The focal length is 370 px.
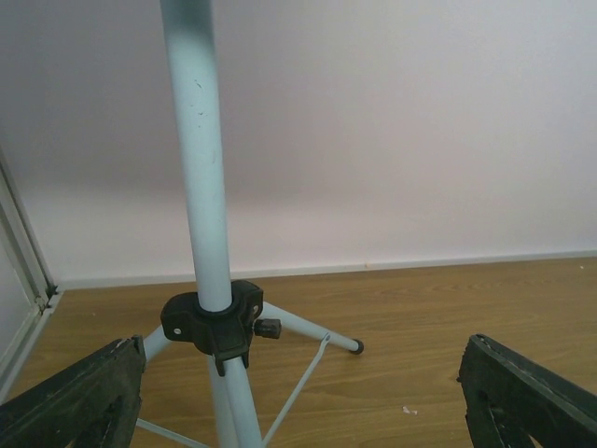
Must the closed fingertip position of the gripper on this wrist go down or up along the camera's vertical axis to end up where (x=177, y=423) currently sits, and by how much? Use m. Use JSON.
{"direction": "down", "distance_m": 0.182}

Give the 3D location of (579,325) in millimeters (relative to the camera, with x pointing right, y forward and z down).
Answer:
(440, 564, 152)

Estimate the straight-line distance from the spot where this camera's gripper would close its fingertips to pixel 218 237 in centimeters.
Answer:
10.0

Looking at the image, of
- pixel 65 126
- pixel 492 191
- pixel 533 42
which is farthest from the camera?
pixel 492 191

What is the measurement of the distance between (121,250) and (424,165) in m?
0.51

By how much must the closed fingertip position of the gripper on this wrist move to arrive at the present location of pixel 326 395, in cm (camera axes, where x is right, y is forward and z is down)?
(3.5, 34.7, 16.9)

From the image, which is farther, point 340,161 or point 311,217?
point 311,217

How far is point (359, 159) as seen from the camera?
0.57m

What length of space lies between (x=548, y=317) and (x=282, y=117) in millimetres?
517

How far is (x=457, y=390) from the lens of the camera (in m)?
0.46

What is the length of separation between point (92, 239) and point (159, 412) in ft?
0.96

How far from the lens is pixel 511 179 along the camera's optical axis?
2.083 ft

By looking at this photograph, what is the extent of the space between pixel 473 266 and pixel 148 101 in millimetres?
607

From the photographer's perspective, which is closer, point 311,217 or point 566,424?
point 566,424

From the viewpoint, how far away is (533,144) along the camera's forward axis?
60.1cm

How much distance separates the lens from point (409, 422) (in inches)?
16.48

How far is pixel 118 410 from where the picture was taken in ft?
0.27

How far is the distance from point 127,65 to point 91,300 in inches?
13.41

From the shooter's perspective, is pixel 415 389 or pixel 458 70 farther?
pixel 458 70

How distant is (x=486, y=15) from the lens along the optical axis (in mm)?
479

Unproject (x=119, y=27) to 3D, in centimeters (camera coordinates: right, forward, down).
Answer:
(-20.7, 42.2, -23.4)

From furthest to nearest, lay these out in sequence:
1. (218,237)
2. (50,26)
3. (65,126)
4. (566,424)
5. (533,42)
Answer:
(533,42) > (65,126) > (50,26) > (218,237) > (566,424)

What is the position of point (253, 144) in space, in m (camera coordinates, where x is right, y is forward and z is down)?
(-0.063, 0.526, -0.120)

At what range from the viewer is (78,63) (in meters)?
0.43

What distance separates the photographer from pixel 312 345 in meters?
0.50

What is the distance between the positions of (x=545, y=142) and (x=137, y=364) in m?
0.71

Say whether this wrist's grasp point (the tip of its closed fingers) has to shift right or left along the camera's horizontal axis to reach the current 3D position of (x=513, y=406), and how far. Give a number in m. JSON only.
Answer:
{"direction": "right", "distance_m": 0.042}
